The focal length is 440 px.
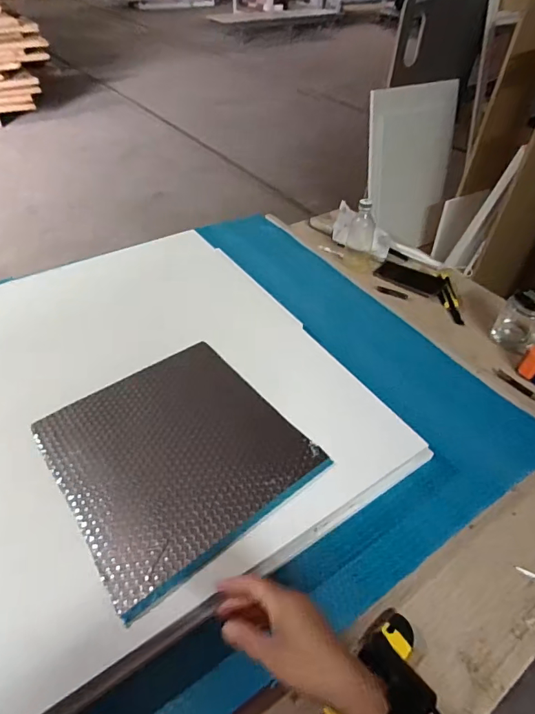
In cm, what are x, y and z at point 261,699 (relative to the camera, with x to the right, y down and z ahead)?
(-0.7, 38.7, 49.4)

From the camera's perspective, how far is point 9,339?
0.873m

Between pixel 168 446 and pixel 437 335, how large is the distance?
0.691 m

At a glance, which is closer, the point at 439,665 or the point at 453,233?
the point at 439,665

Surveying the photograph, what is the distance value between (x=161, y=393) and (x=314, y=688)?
0.500 metres

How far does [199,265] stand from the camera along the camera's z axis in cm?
104.8

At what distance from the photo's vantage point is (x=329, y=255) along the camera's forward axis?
1217 millimetres

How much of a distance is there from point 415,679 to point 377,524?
281 millimetres

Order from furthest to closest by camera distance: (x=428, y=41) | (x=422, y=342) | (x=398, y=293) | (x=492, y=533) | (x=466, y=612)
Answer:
(x=428, y=41) > (x=398, y=293) > (x=422, y=342) > (x=492, y=533) > (x=466, y=612)

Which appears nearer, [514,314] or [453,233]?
[514,314]

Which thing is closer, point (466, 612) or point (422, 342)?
point (466, 612)

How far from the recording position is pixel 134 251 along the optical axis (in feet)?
3.436

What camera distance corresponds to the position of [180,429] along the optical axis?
69.6 centimetres

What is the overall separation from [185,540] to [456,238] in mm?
2350

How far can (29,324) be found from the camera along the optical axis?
35.68 inches

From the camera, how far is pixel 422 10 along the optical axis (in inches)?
79.26

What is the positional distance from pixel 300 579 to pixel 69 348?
634 millimetres

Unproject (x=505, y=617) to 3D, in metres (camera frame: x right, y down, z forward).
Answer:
(0.318, 0.347, 0.583)

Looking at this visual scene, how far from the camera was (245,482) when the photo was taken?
630 mm

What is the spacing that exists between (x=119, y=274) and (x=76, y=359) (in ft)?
0.809

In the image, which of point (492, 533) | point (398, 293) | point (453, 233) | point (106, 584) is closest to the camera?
point (106, 584)

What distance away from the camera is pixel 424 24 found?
81.00 inches

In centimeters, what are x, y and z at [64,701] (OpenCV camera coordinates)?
(-21.5, 36.3, 46.2)
